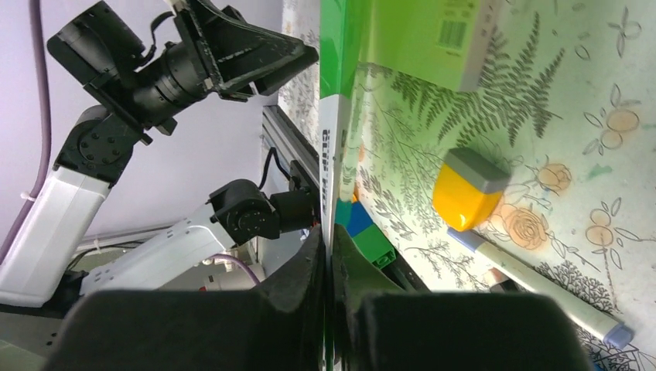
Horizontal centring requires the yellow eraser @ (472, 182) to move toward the left.
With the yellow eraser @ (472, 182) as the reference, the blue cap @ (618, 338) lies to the right in the picture.
